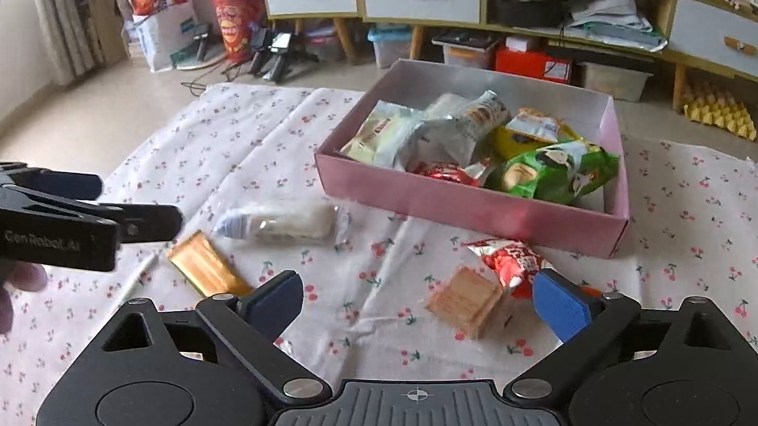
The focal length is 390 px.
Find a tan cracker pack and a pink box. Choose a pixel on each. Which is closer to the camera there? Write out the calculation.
Tan cracker pack: pixel (465, 301), depth ≈ 24.0 cm
Pink box: pixel (470, 207), depth ≈ 29.4 cm
Compare the depths: 24.0 < 29.4
Closer to the camera: tan cracker pack
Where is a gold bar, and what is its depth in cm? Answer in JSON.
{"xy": [206, 264], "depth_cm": 27.3}
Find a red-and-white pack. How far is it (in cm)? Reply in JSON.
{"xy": [509, 257], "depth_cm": 25.7}
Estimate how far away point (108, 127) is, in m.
1.24
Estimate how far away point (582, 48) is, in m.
1.01
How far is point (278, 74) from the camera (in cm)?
126.4
